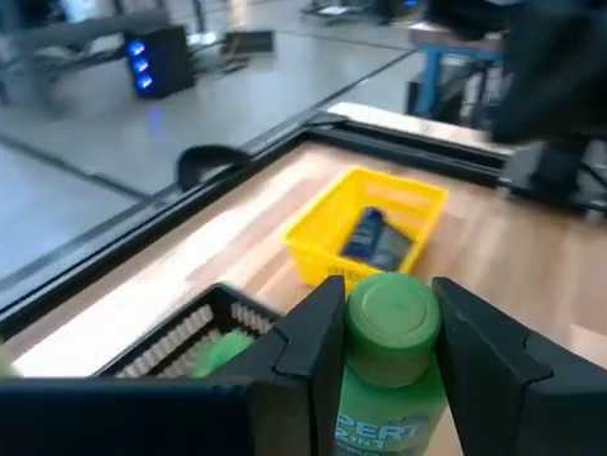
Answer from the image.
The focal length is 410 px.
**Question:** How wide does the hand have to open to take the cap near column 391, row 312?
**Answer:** 2.0 centimetres

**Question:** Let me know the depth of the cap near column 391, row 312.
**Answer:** 9.0 centimetres

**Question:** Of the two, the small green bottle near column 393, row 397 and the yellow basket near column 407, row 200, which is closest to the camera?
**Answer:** the small green bottle

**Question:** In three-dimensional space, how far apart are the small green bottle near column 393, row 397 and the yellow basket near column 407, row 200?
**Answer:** 37.3 centimetres

